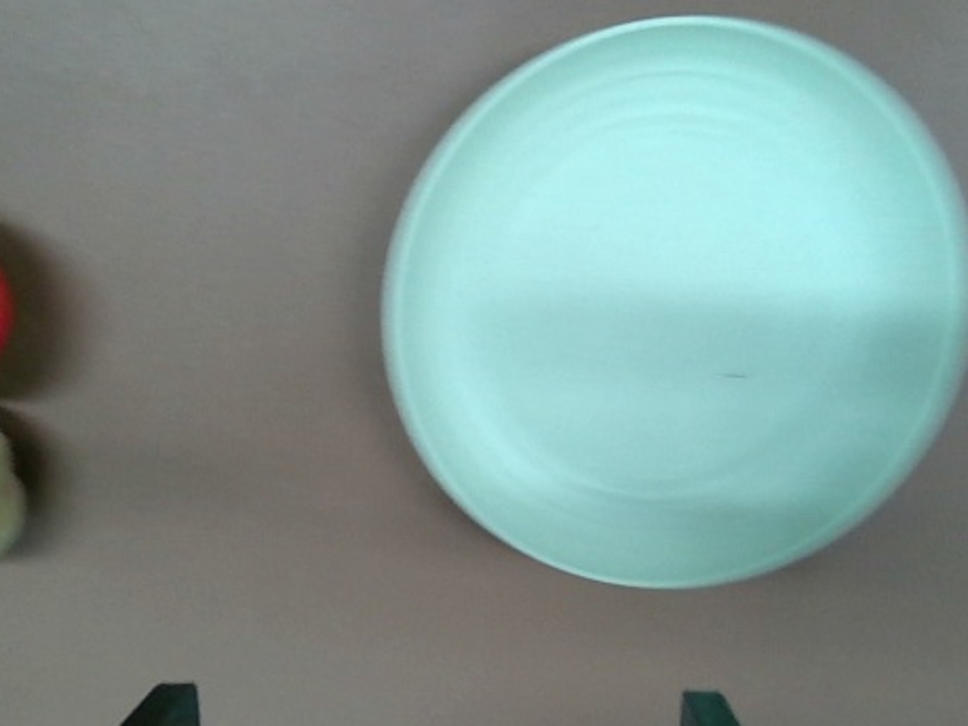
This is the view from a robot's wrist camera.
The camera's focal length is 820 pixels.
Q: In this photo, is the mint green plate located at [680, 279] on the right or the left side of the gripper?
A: Right.
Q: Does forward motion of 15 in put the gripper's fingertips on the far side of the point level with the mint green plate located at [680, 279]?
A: Yes.
